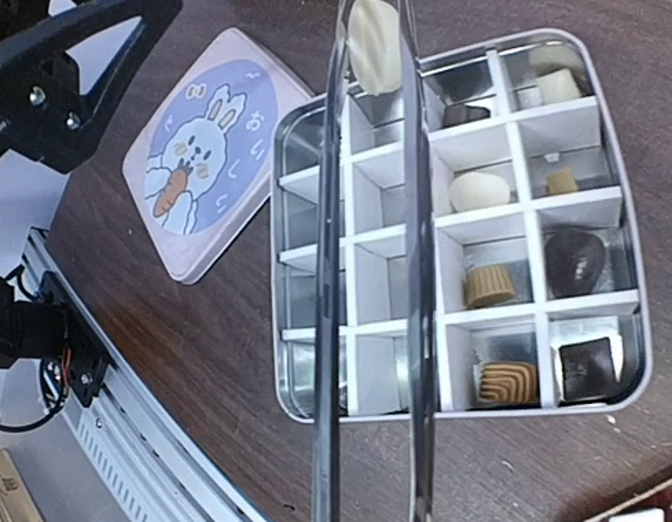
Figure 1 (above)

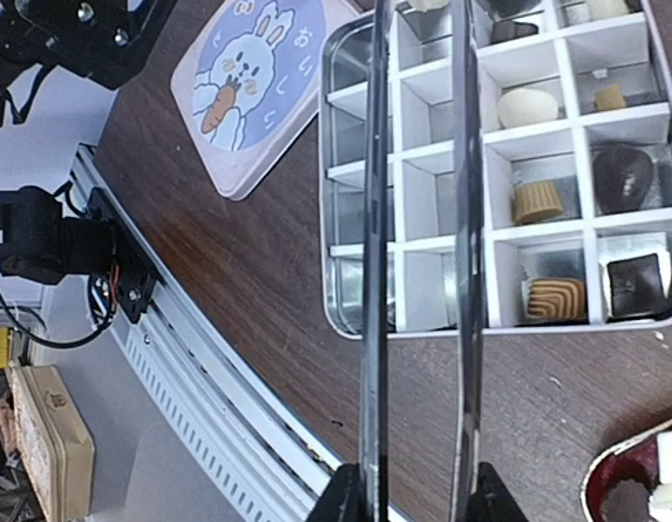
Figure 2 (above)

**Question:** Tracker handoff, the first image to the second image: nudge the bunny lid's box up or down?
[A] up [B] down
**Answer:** A

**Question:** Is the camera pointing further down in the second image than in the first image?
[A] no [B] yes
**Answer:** B

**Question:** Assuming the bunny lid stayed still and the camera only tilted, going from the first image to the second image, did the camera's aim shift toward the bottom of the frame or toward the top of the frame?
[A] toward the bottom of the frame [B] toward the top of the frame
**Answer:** A

